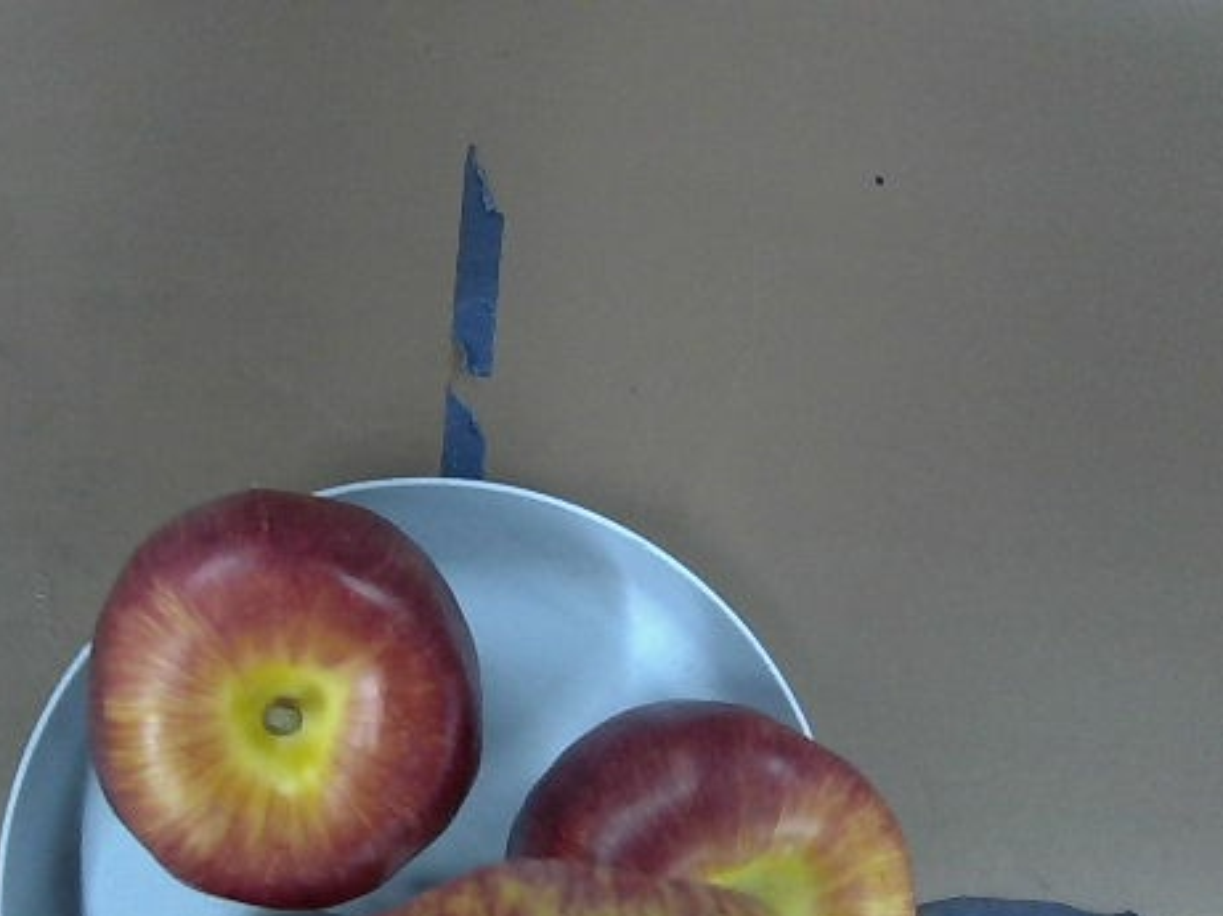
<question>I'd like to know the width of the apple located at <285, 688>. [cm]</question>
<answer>6.7</answer>
